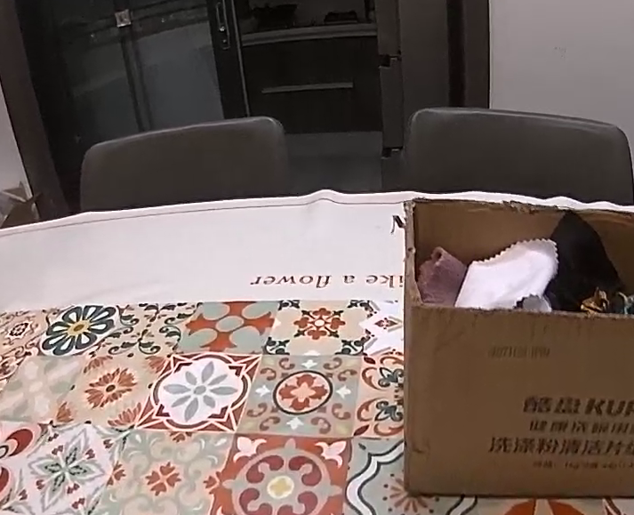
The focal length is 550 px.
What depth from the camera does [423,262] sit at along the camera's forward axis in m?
0.413

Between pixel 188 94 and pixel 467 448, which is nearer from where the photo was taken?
pixel 467 448

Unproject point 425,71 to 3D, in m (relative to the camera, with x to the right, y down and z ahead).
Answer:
(0.337, -0.613, 1.679)

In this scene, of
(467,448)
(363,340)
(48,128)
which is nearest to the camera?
(467,448)

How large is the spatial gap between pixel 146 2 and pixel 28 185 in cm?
79.9

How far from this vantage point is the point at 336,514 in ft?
1.108

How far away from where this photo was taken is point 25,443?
42.7 centimetres

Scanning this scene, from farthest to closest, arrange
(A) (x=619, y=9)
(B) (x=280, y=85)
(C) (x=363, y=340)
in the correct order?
(B) (x=280, y=85), (A) (x=619, y=9), (C) (x=363, y=340)

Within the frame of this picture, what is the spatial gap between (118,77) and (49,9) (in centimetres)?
39.0

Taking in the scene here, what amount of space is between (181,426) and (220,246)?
0.331 m

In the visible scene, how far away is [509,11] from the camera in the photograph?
1.366 metres

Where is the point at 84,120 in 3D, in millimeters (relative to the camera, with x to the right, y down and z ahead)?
(-845, -547, 1870)

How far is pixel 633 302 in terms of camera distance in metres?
0.352

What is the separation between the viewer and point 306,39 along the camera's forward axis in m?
3.400

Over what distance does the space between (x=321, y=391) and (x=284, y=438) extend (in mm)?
60

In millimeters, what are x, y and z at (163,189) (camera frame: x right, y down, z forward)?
(-258, -124, 906)

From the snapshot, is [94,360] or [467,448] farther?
[94,360]

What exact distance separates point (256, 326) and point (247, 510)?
225 mm

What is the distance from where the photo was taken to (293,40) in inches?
131.89

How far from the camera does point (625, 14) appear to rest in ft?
4.207

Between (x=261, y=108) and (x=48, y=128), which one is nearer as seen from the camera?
(x=48, y=128)

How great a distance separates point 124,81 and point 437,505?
180.6cm

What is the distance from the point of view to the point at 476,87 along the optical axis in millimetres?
1493
